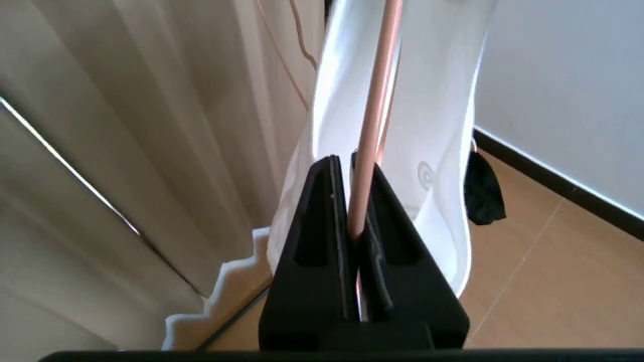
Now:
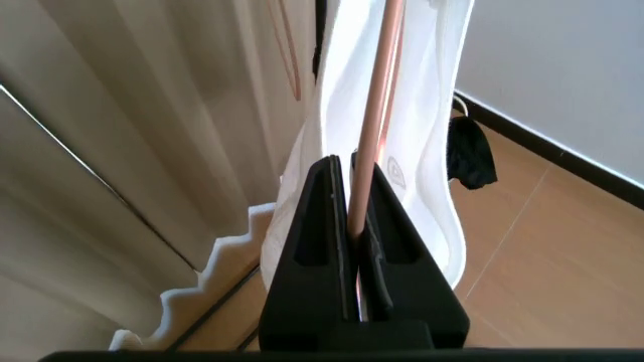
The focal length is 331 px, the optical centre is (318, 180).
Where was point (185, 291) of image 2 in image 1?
[191, 316]
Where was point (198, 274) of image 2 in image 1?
[204, 299]
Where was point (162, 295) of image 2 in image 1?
[167, 319]
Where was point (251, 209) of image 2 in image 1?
[255, 231]
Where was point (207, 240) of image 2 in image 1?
[211, 262]
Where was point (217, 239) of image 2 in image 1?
[223, 264]
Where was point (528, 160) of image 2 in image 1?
[540, 194]
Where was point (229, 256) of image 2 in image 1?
[235, 282]
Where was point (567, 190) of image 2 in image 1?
[580, 227]
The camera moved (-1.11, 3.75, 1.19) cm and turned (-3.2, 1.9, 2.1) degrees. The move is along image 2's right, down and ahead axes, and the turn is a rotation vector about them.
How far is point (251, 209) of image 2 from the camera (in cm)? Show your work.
Match in image 1: (255, 231)
Lens distortion: small
With the camera's turn undone = (255, 231) rotated by (3.2, -1.9, -2.1) degrees = (246, 215)
Parallax in y = 215 − 209 = 6 px, too small to triangulate
Depth ≈ 138.3 cm
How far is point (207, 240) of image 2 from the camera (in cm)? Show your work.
Match in image 1: (211, 262)
Lens distortion: small
With the camera's turn undone = (211, 262) rotated by (3.2, -1.9, -2.1) degrees = (203, 247)
Parallax in y = 247 − 240 = 7 px, too small to triangulate
Depth ≈ 120.7 cm
